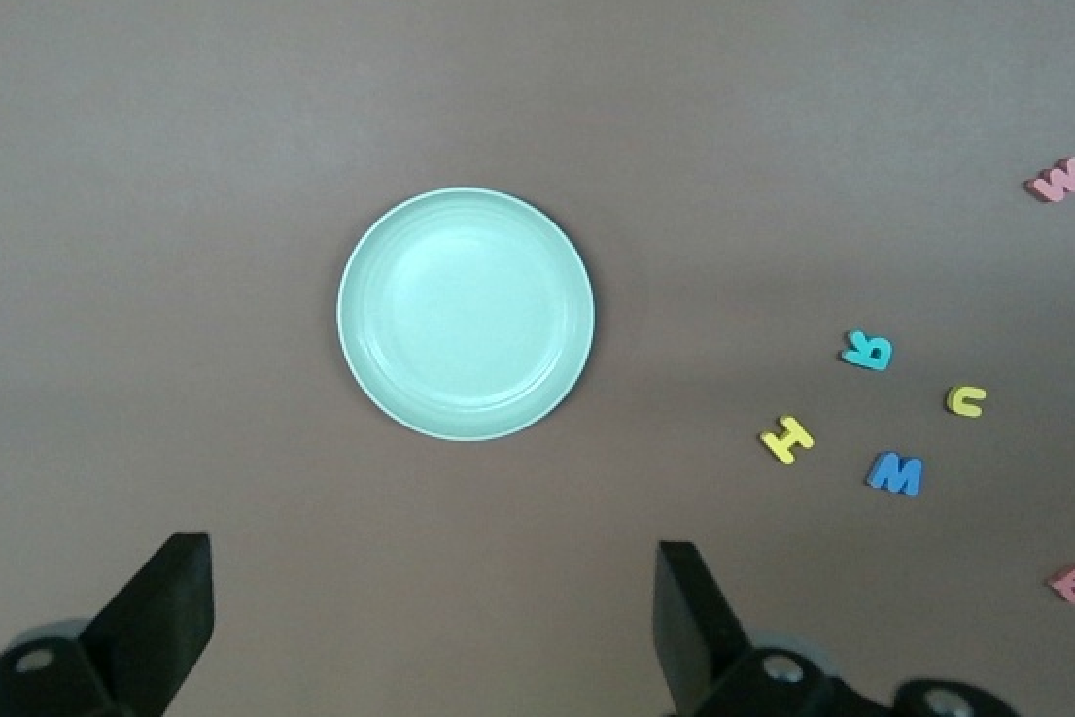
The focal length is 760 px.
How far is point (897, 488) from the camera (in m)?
0.612
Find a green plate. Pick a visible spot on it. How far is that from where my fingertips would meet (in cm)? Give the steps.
Where the fingertips would meet: at (435, 578), depth ≈ 16.4 cm
Green plate: at (465, 294), depth ≈ 60.3 cm
Ahead = object depth - fingertip depth = 60.3 - 16.4 = 43.9 cm
Right of the fingertips ≈ -0.3 cm
Down from the fingertips ≈ -6.2 cm
Straight-line distance = √(ahead² + right² + down²) = √(43.9² + (-0.3)² + (-6.2)²) = 44.3 cm
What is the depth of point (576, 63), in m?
0.578
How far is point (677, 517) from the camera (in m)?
0.626
